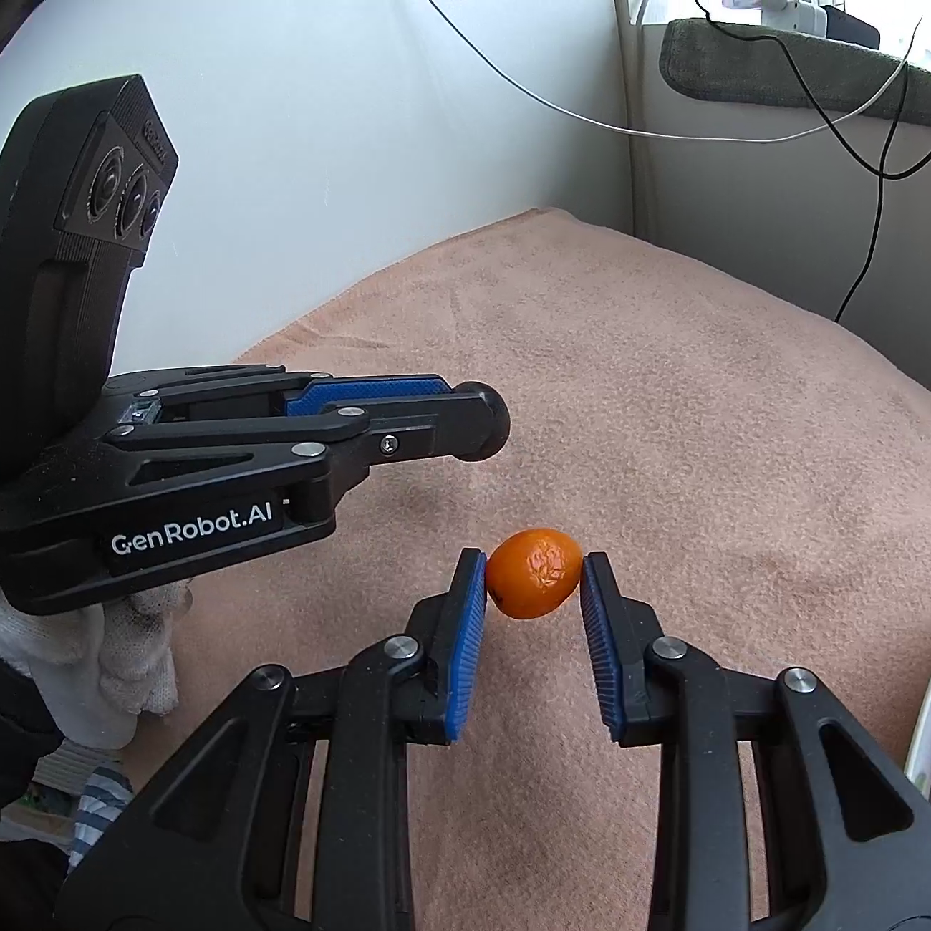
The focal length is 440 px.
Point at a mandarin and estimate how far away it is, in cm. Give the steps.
Position in the image: (533, 574)
Endpoints: (496, 605), (571, 537)
Size in pixels = √((571 − 496)² + (605 − 537)²) = 101 px
Real size ≈ 2.8 cm
Depth = focal length × real size / size in pixels = 440 × 2.8 / 101 = 12.2 cm
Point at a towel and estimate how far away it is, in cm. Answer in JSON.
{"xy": [669, 430], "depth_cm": 18.2}
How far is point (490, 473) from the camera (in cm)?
18.3
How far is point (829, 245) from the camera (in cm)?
27.9
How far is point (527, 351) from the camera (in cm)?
23.0
